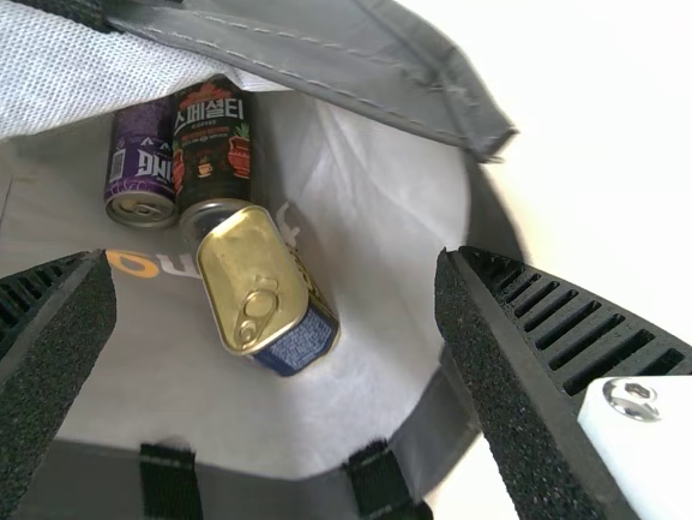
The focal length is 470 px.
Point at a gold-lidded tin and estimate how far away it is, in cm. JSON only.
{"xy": [275, 318], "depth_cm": 27.8}
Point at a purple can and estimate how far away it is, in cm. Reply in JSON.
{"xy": [138, 195], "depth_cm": 35.4}
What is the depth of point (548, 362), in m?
0.075
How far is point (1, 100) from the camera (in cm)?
12.8
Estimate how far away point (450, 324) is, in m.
0.107
